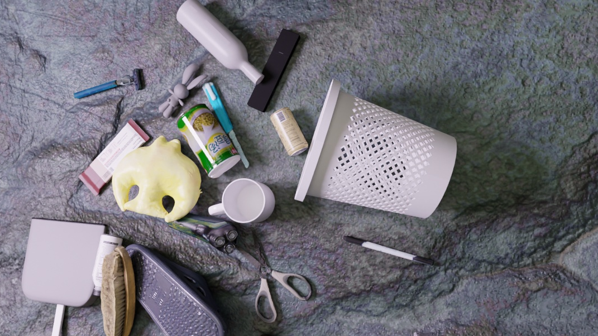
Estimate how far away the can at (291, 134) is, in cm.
89.7
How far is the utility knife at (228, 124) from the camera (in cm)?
93.8
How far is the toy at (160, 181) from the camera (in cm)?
93.8
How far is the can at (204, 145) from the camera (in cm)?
91.8
